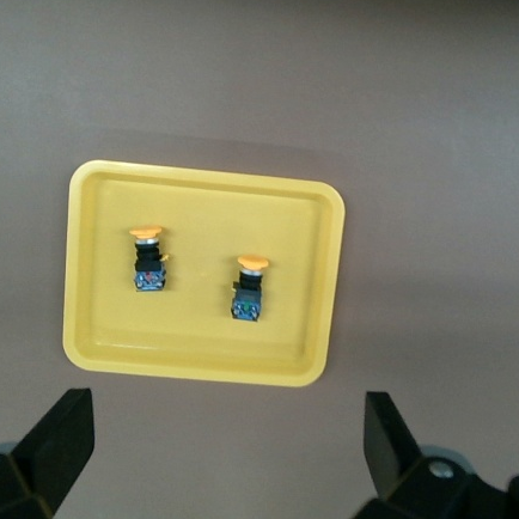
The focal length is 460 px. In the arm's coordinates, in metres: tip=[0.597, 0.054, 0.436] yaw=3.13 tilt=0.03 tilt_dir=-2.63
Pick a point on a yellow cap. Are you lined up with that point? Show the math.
Yellow cap: at (250, 262)
Where the gripper would land: (244, 248)
Gap right in the image: about 0.007 m
Gap up in the image: about -0.016 m
Image right, in the arm's axes = (cos(yaw), sin(yaw)) = (cos(3.13), sin(3.13)) = (-1.000, 0.012)
Image up, in the arm's axes = (-sin(yaw), cos(yaw)) = (-0.012, -1.000)
Move = gap right * image right + gap up * image up = 0.007 * (-1.000, 0.012) + (-0.016) * (-0.012, -1.000) = (-0.007, 0.016) m
New position = tip + move = (0.597, 0.054) + (-0.007, 0.016) = (0.590, 0.070) m
Length of the move = sqrt((-0.007)^2 + 0.016^2) = 0.017 m
Lined up (within 0.02 m)? 0.017 < 0.02, so yes
